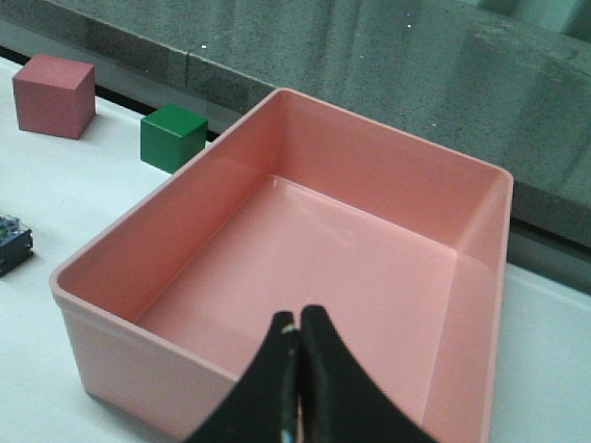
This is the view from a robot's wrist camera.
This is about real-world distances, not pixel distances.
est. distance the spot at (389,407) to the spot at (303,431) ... 2.6 cm
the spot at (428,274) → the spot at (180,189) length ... 25.1 cm
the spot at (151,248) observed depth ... 35.4 cm
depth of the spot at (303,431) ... 9.6 cm
